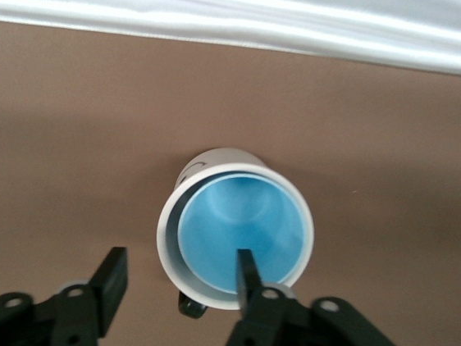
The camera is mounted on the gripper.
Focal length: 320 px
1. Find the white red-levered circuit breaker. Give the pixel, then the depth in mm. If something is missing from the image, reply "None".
None
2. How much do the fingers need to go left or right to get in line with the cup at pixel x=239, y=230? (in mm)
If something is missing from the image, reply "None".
right 41
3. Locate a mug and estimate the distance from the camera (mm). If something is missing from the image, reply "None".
x=183, y=267, 193 mm
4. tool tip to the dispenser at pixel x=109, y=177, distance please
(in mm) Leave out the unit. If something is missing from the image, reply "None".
None
